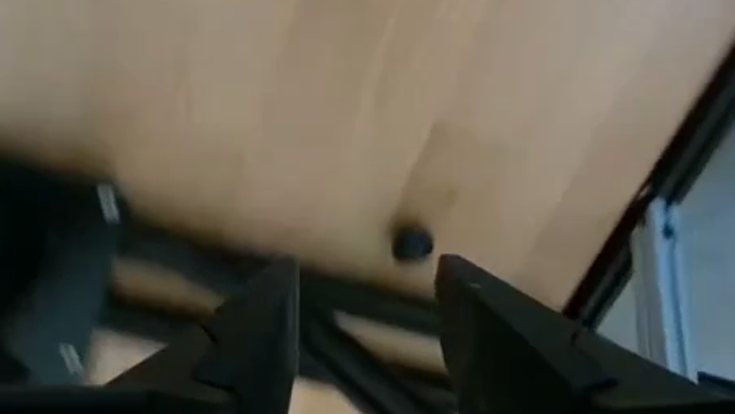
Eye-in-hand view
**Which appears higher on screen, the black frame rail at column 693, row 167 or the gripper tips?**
In the frame, the black frame rail at column 693, row 167 appears higher than the gripper tips.

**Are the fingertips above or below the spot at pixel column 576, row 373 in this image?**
In the image, the fingertips are above the spot at pixel column 576, row 373.

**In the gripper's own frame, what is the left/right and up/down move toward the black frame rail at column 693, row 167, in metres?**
You'd move 0.231 metres to the right and 0.045 metres down.

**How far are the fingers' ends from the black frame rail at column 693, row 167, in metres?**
It measures 0.319 metres.

